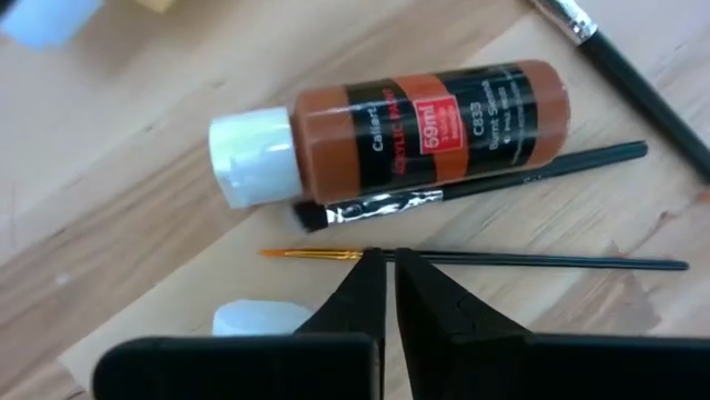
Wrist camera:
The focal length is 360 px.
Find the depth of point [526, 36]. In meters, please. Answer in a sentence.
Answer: The depth of point [526, 36] is 0.130 m.
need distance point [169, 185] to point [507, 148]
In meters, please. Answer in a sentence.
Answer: A string stretched from point [169, 185] to point [507, 148] would measure 0.107 m.
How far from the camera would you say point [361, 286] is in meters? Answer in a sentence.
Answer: The depth at point [361, 286] is 0.080 m.
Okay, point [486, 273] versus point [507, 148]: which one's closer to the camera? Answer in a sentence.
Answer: Point [486, 273] and point [507, 148] differ in depth, and the closer of them is point [507, 148].
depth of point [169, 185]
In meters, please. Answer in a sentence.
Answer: In camera coordinates, point [169, 185] has a depth of 0.119 m.
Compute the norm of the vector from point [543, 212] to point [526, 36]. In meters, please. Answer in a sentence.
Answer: The estimated distance from point [526, 36] to point [543, 212] is 0.065 m.
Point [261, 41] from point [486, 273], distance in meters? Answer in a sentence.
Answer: The distance separating point [261, 41] and point [486, 273] is roughly 0.114 m.
